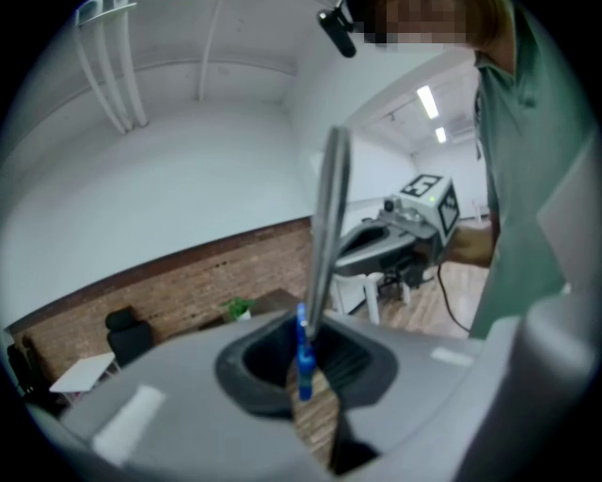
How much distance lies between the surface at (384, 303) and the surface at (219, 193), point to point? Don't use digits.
two thousand two hundred fifty-eight millimetres
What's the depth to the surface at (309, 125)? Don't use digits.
one thousand two hundred eighty-eight millimetres
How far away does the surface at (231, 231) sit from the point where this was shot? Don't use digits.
one thousand one hundred nine millimetres
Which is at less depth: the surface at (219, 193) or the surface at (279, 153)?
the surface at (219, 193)
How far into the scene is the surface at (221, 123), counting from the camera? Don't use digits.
one thousand eighty millimetres
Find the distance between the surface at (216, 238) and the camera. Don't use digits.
one thousand forty-two millimetres
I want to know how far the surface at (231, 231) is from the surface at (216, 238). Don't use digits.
one hundred thirty-seven millimetres
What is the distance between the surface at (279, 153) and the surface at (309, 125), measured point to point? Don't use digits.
four hundred fifty-eight millimetres
